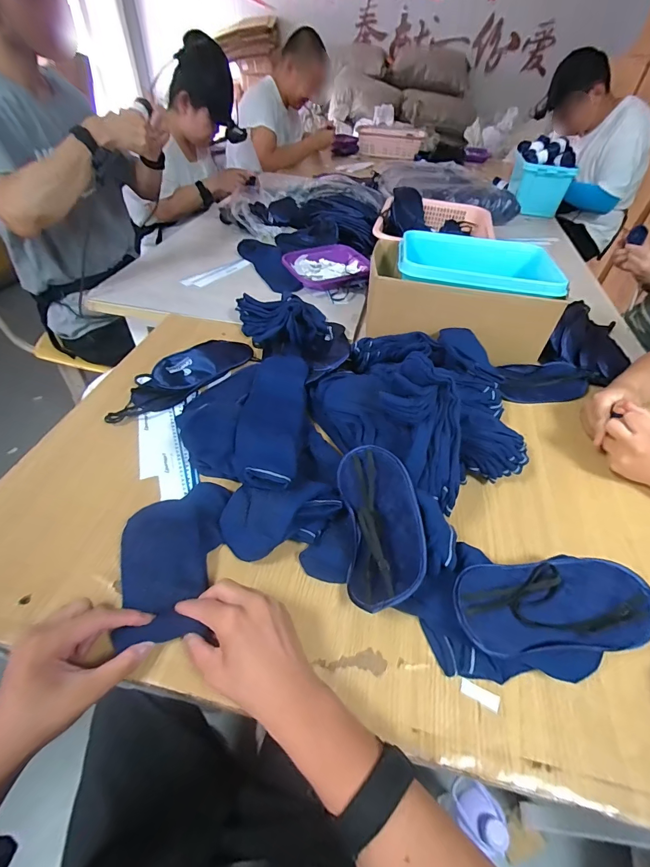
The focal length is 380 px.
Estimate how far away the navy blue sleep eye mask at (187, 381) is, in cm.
63.3
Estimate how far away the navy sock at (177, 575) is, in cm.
41.0
